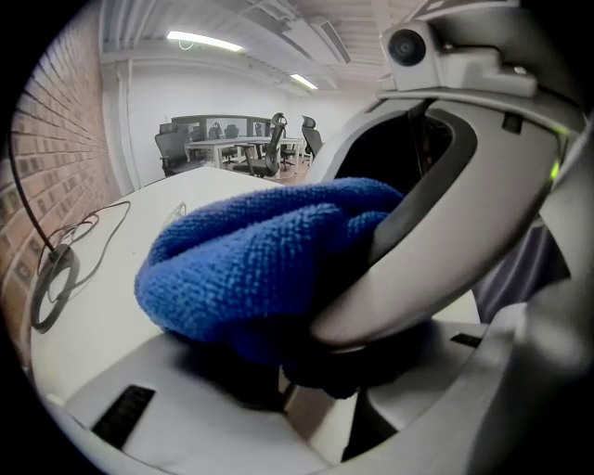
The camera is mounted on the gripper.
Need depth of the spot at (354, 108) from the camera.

around 134.5 inches

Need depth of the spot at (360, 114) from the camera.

around 2.4 inches

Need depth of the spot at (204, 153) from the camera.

around 84.9 inches

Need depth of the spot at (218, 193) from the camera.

around 10.6 inches

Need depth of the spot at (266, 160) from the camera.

around 65.5 inches

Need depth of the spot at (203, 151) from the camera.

around 83.3 inches

